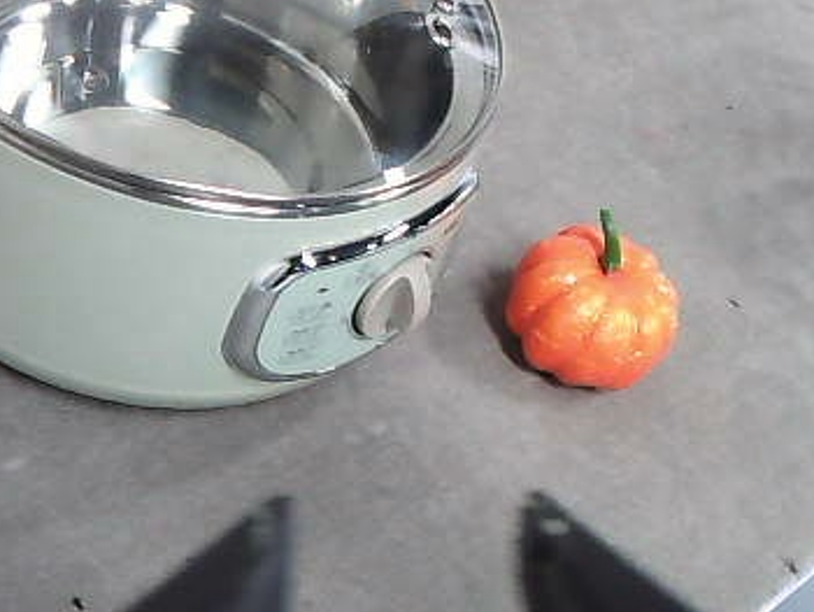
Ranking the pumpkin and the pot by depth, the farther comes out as the pumpkin.
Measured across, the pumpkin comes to 8.1 centimetres.
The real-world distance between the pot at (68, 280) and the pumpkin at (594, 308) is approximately 23.6 centimetres.
